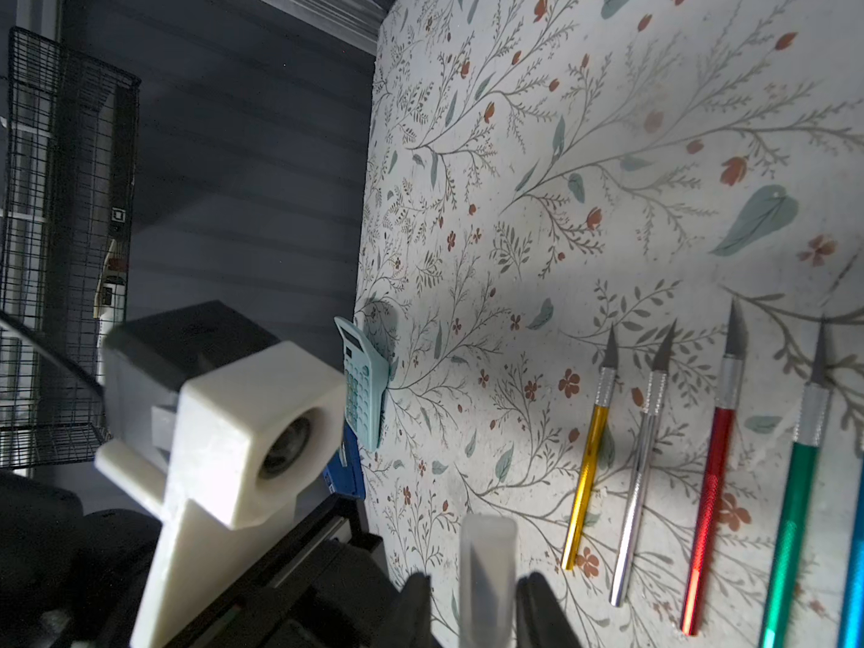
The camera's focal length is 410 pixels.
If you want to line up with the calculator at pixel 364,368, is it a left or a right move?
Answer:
The calculator at pixel 364,368? left.
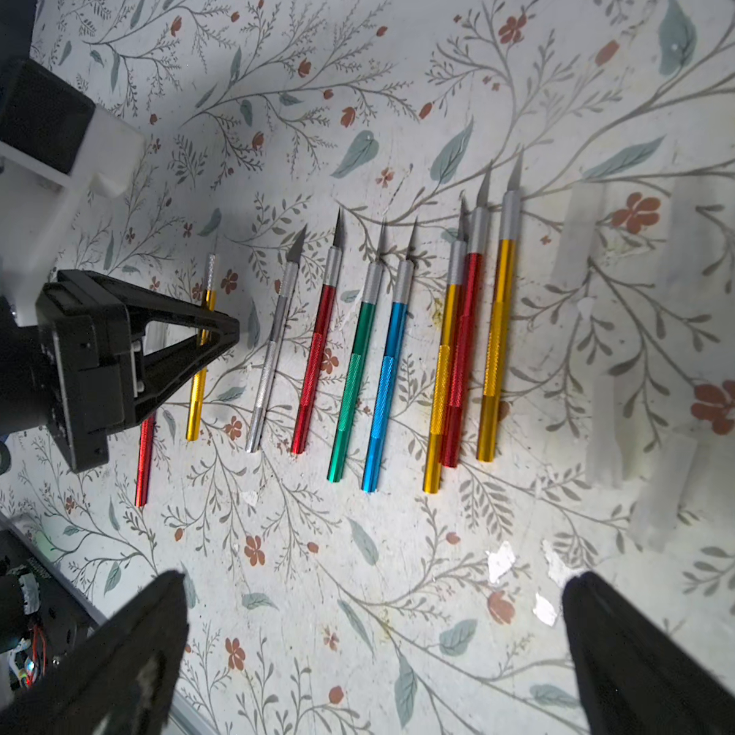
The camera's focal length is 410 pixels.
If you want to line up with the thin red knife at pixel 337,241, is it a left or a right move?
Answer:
The thin red knife at pixel 337,241? left.
